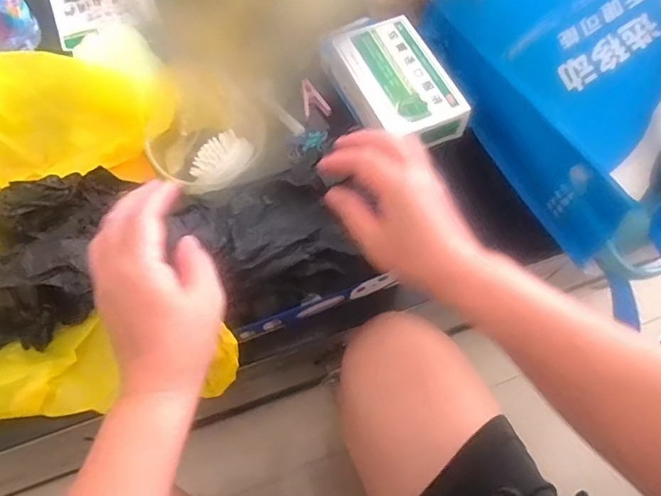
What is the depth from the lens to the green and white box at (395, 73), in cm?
51.5
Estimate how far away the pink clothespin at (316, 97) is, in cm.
59.0
